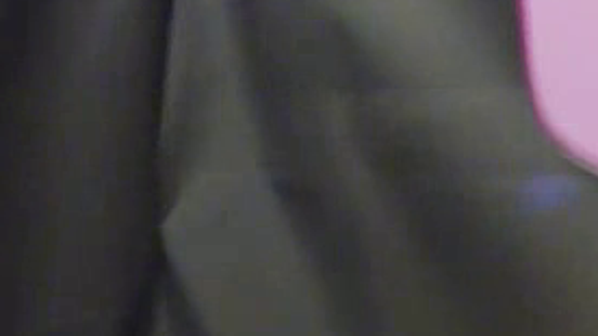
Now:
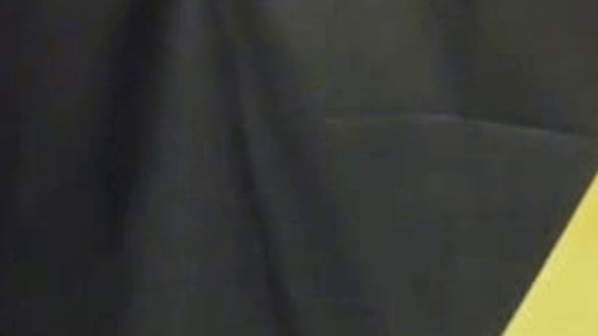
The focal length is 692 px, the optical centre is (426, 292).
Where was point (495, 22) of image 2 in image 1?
out of view
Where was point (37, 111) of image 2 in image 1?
out of view
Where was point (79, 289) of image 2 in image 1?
out of view
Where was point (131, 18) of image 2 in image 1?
out of view
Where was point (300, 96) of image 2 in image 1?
out of view
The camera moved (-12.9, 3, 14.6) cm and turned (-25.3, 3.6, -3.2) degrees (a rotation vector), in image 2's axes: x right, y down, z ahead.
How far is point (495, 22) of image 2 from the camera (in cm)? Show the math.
In image 1: out of view, so can't triangulate
Depth ≈ 56.9 cm
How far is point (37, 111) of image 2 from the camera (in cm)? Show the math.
In image 1: out of view, so can't triangulate
Depth ≈ 45.1 cm
